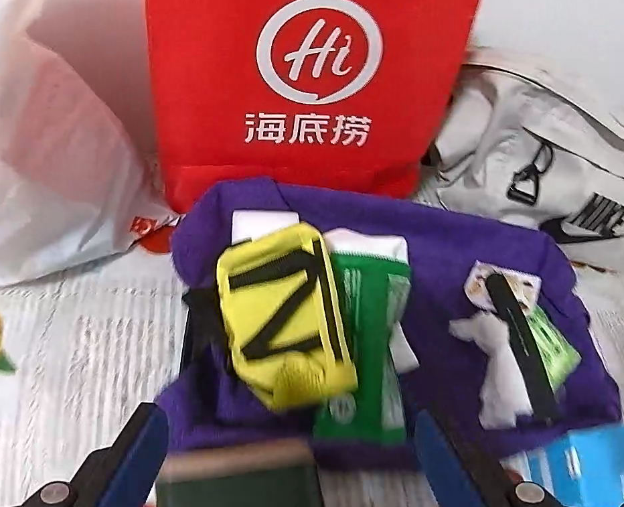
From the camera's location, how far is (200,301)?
0.243m

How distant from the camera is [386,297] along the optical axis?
0.261m

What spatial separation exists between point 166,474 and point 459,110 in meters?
0.364

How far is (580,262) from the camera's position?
420mm

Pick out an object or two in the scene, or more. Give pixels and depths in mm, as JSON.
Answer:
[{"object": "purple cloth", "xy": [466, 253], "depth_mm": 368}, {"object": "fruit-print tablecloth", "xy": [45, 333], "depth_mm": 253}, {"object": "yellow pouch", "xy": [282, 327], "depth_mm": 236}]

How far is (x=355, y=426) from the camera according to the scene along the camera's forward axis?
0.226 metres

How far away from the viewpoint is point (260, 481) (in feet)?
0.546

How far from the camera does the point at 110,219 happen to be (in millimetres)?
284

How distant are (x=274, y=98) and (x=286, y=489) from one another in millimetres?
248

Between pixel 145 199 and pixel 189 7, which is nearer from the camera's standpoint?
pixel 189 7

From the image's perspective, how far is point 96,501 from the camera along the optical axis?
0.206 ft

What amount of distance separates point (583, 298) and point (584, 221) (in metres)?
0.088

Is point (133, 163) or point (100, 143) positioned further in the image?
point (133, 163)

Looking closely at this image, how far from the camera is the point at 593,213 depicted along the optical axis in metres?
0.349

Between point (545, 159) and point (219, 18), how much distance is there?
294 mm

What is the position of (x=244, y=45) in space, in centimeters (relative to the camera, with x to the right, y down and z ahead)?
(-4.2, -13.8, 24.4)

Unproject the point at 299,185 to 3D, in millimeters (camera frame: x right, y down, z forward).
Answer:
(-10, -57, 341)

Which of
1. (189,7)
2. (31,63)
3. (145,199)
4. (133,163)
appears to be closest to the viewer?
(31,63)
